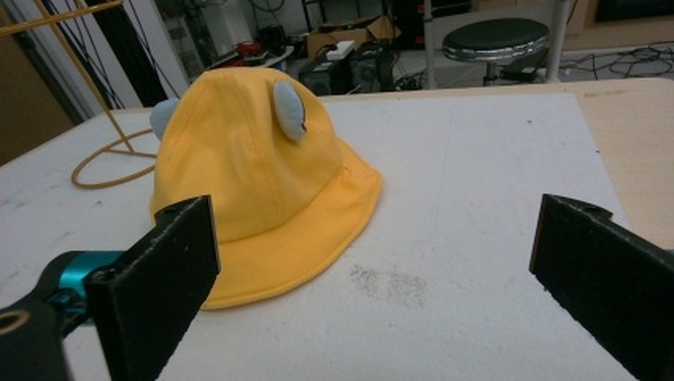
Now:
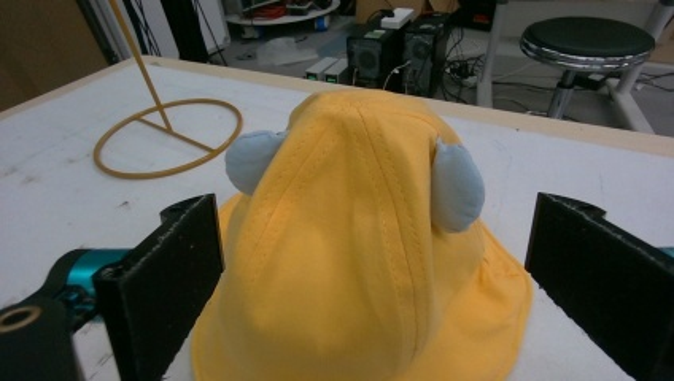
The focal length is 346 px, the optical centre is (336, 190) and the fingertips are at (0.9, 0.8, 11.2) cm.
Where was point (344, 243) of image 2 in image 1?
[224, 151]
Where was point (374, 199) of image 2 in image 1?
[237, 120]
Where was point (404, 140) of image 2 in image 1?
[248, 82]
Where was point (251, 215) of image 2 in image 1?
[164, 143]
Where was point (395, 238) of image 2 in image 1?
[246, 135]
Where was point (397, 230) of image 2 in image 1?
[247, 130]
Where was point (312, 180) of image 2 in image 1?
[202, 119]
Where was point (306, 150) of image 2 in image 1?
[194, 101]
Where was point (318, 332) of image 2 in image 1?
[212, 200]
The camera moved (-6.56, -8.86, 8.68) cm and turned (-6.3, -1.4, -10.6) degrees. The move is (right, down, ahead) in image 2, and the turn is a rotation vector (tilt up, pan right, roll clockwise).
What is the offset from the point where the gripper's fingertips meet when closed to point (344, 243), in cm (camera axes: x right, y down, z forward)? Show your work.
Same point in image 1: (224, 151)
Lens distortion: small
Corrected for the turn = (224, 151) rotated by (6.3, 1.4, 10.6) degrees = (244, 93)
Shift in y = 93 - 243 = -150 px
Pixels from centre = 93 - 190 = -97 px
Depth = (focal length × move down - pixels from centre × move ahead) / shift = (346 × (-8.86) - (-97) × 8.68) / (-150) = (-3065.56 - (-841.96)) / (-150) = -2223.6 / (-150) = 14.8 cm
Right of the camera = (x - centre x) × depth / focal length = (344 - 336) × 14.8 / 346 = 0.3 cm
Down from the camera = (y - centre y) × depth / focal length = (243 - 190) × 14.8 / 346 = 2.3 cm
From the fingertips = (right, down, depth) - fingertips = (0.3, 2.3, 14.8) - (0.9, 0.8, 11.2) = (-0.6, 1.5, 3.6) cm
Is that point where the fingertips would close? no
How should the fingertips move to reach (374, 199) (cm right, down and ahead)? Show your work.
Same point in image 1: (237, 120)
Lens distortion: small
Corrected for the turn = (237, 120) rotated by (6.3, 1.4, 10.6) degrees = (262, 63)
Shift in y = 63 - 199 = -136 px
Pixels from centre = 63 - 190 = -127 px
Depth = (focal length × move down - pixels from centre × move ahead) / shift = (346 × (-8.86) - (-127) × 8.68) / (-136) = (-3065.56 - (-1102.36)) / (-136) = -1963.2 / (-136) = 14.4 cm
Right of the camera = (x - centre x) × depth / focal length = (374 - 336) × 14.4 / 346 = 1.6 cm
Down from the camera = (y - centre y) × depth / focal length = (199 - 190) × 14.4 / 346 = 0.4 cm
From the fingertips = (right, down, depth) - fingertips = (1.6, 0.4, 14.4) - (0.9, 0.8, 11.2) = (0.7, -0.4, 3.2) cm
Is that point where the fingertips would close? no
